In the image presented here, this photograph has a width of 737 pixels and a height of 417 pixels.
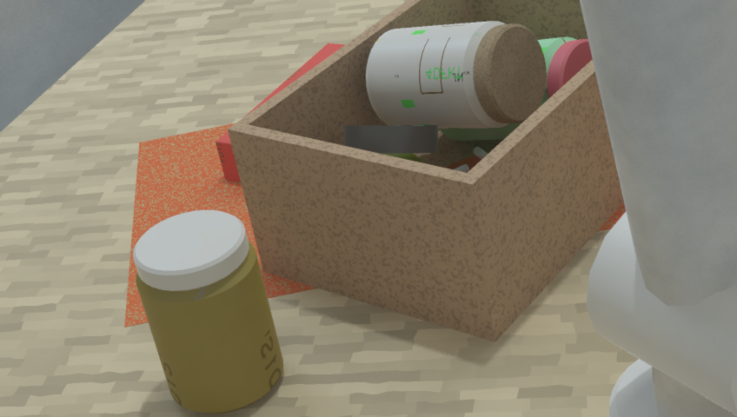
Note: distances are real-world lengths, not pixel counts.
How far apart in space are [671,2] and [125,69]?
0.86 metres

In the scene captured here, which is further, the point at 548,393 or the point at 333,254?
the point at 333,254

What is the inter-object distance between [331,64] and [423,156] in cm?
13.8

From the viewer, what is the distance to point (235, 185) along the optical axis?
1.08 m

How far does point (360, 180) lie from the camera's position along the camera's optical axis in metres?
0.85

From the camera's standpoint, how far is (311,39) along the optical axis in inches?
51.36

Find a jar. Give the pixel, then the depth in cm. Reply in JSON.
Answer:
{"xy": [208, 311], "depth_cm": 78.7}

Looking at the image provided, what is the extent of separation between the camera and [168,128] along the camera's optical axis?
1.19 metres

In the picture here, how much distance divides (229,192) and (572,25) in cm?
30.6

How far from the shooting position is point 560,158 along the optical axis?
870 mm

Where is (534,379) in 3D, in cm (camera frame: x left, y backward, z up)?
(-10.3, -81.3, -10.5)

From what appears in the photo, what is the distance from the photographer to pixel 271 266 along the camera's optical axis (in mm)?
954

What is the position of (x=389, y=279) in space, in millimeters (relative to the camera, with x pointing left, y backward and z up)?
(-14, -881, -47)

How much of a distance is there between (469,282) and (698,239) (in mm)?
238

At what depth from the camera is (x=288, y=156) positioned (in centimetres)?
87.8

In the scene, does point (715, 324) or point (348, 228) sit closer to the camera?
point (715, 324)

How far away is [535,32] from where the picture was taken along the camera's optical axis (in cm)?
107.3

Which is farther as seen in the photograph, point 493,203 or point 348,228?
point 348,228
